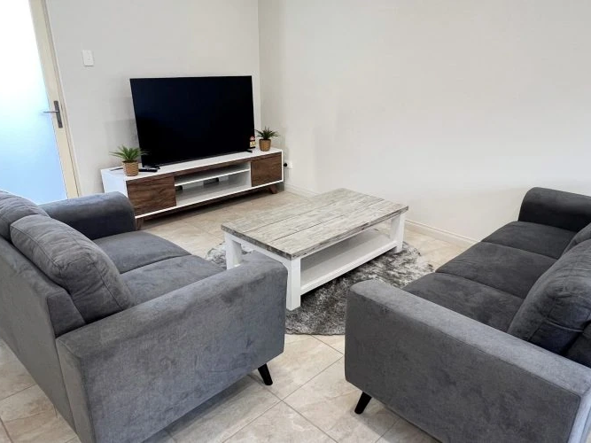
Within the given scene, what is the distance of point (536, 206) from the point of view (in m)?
2.65

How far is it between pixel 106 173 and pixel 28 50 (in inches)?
42.1

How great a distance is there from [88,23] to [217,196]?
69.8 inches

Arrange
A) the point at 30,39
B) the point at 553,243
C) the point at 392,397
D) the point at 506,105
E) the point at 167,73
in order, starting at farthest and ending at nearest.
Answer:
the point at 167,73 > the point at 30,39 > the point at 506,105 > the point at 553,243 > the point at 392,397

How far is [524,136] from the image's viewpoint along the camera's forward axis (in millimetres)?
2892

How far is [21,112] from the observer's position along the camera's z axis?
3533 mm

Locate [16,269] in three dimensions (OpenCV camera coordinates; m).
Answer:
(-0.94, 0.16, 1.51)

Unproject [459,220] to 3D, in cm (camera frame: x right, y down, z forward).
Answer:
(138, -1, 343)

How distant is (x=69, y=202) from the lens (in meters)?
2.48

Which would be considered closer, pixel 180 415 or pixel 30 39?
pixel 180 415

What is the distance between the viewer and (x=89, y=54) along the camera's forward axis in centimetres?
366

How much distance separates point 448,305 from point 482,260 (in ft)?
1.81

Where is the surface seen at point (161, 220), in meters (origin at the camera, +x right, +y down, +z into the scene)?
(-1.25, -0.01, 4.09)

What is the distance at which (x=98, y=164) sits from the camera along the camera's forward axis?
3.94 metres

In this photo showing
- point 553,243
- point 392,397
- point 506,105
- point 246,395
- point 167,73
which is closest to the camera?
point 392,397

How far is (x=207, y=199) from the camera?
4149 millimetres

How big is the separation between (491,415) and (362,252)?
1.80 meters

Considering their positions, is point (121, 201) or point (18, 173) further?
point (18, 173)

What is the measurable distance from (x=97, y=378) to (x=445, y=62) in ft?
10.0

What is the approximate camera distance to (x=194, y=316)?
1.53 metres

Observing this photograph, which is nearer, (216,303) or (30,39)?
(216,303)

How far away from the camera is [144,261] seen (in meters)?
2.25

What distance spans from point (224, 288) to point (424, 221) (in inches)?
99.0
